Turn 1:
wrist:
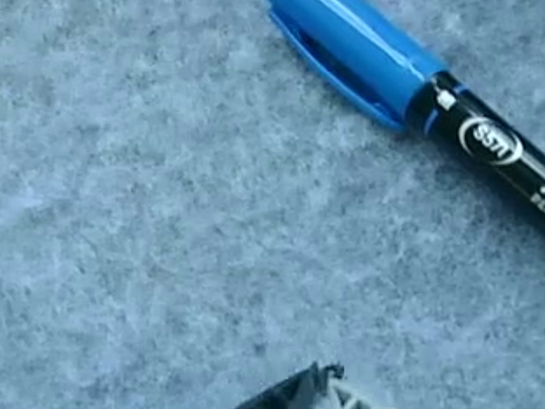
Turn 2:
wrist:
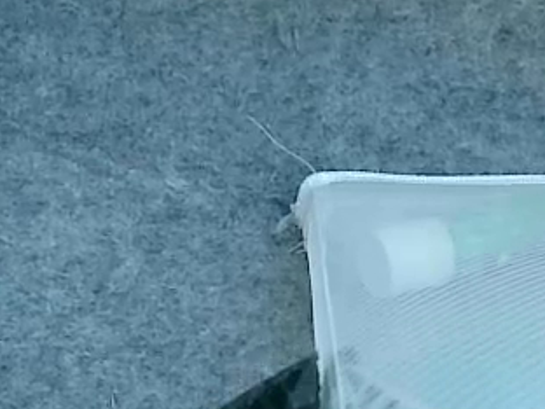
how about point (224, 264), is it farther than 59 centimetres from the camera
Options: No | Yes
No
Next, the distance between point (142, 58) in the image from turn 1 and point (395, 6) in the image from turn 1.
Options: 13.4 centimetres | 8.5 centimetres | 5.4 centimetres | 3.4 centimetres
5.4 centimetres
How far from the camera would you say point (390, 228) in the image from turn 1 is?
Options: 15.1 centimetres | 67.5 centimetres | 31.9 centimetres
15.1 centimetres
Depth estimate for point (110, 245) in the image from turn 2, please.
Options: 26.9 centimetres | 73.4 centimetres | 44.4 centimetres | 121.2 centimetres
26.9 centimetres
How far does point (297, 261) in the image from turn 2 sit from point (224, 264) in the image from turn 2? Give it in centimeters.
2.5 centimetres.
